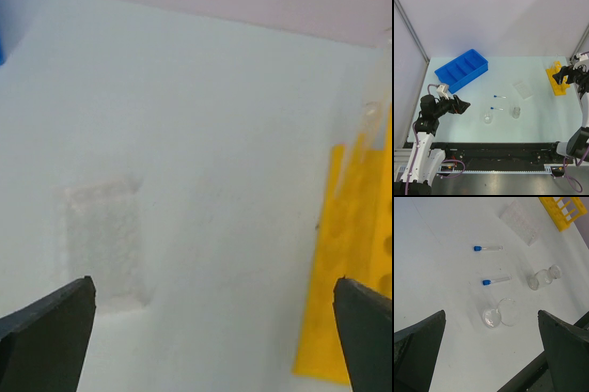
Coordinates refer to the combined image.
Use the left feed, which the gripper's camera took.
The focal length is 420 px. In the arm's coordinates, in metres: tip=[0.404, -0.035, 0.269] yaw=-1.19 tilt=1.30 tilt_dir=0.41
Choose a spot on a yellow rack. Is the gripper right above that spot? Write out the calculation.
Yellow rack: at (372, 248)
Spot straight below the gripper: (243, 366)
Offset right in the image ≈ 0.102 m
Offset up in the image ≈ 0.074 m
Image right, in the arm's axes = (cos(yaw), sin(yaw)) = (cos(-1.19), sin(-1.19)) = (0.372, -0.928)
Image up, in the arm's axes = (-sin(yaw), cos(yaw)) = (0.928, 0.372)
Move = offset right × image right + offset up × image up = 0.102 × (0.372, -0.928) + 0.074 × (0.928, 0.372) = (0.107, -0.067) m
Target = tip + move = (0.404, -0.035) + (0.107, -0.067) = (0.511, -0.102) m
Distance to move = √(0.107² + (-0.067)²) = 0.126 m
Lined up (within 0.02 m)? 0.126 ≥ 0.02, so no
